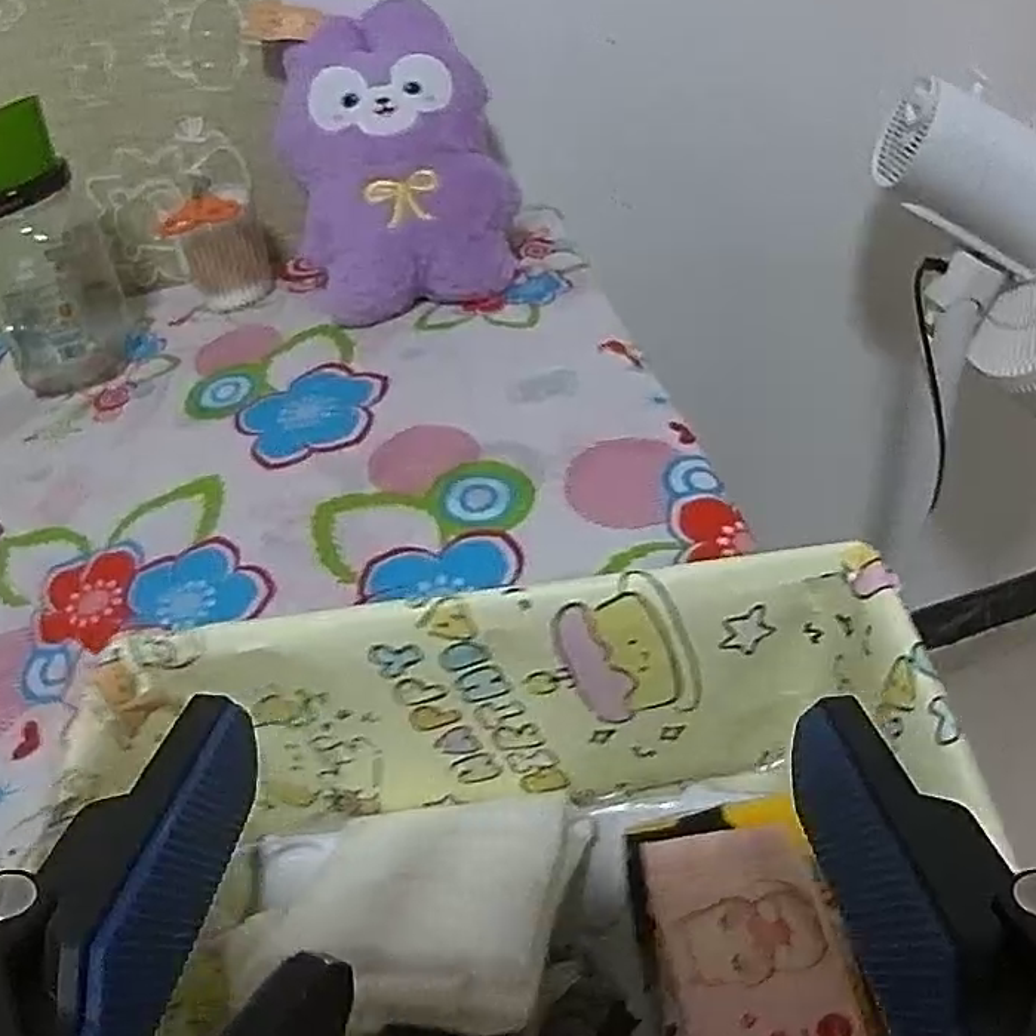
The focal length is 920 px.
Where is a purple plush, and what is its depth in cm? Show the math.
Location: (384, 111)
Opposite edges: (301, 181), (487, 136)
Apparent size = sqrt((487 - 301)^2 + (181 - 136)^2) = 191 px
Physical size: about 12.0 cm
Depth = focal length * physical size / apparent size = 920 * 12.0 / 191 = 57.8 cm
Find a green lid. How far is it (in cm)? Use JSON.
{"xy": [6, 138], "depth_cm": 45.6}
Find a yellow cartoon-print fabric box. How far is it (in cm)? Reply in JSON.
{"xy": [648, 679], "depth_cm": 22.3}
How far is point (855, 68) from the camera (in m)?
0.666
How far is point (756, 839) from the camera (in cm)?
21.5
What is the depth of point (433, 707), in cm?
22.5
